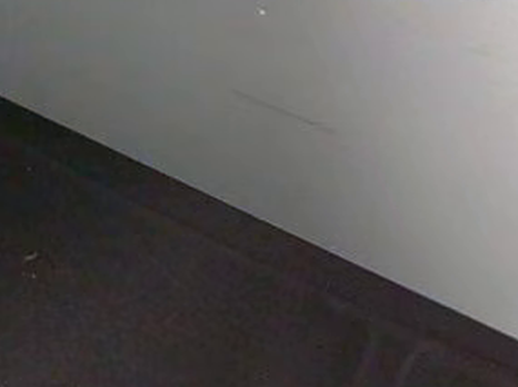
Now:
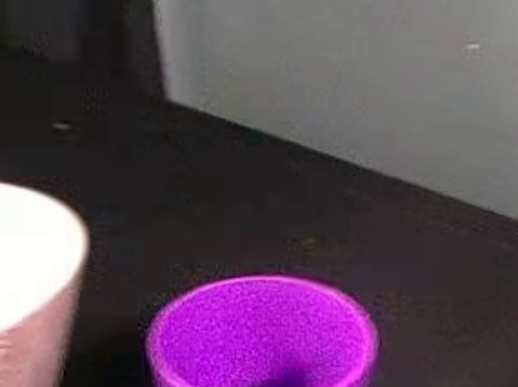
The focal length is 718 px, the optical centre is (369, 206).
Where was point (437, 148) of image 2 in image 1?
[211, 117]
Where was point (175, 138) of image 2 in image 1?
out of view
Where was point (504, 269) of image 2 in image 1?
[267, 302]
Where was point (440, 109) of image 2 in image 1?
[218, 76]
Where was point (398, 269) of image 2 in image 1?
[140, 299]
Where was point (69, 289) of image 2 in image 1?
out of view
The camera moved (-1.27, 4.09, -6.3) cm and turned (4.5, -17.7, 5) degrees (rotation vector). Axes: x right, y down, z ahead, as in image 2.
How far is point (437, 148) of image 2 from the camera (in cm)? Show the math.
Match in image 1: (211, 117)
Lens distortion: small
Corrected for the turn = (211, 117) rotated by (-4.5, 17.7, -5) degrees = (431, 180)
Disparity in y = 180 - 148 = 32 px
Pixels from centre = 180 - 206 = -26 px
Depth = (focal length * move down - pixels from centre * move ahead) / disparity = (718 * 4.09 - (-26) * (-6.3)) / 32 = (2936.62 - 163.8) / 32 = 2772.82 / 32 = 86.7 cm
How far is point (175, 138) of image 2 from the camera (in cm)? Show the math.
Match in image 1: out of view, so can't triangulate
Estimated depth: about 56.2 cm
